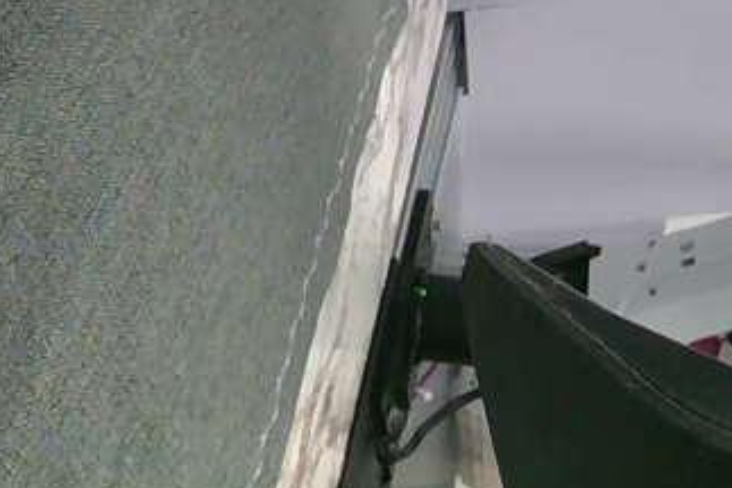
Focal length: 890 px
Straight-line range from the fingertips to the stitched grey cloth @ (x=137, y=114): 8.3cm.
